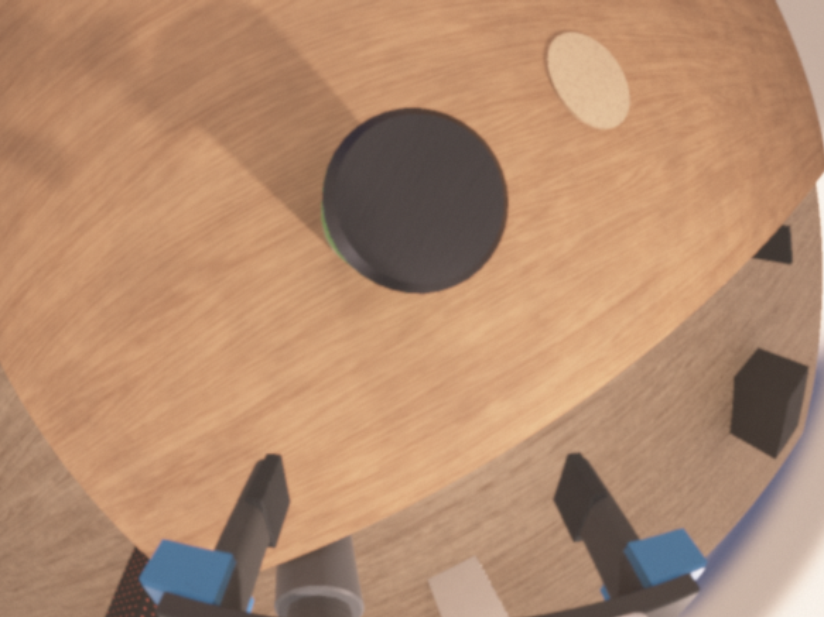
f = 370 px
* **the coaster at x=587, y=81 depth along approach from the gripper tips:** 0.199 m
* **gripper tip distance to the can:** 0.088 m
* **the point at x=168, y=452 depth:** 0.237 m
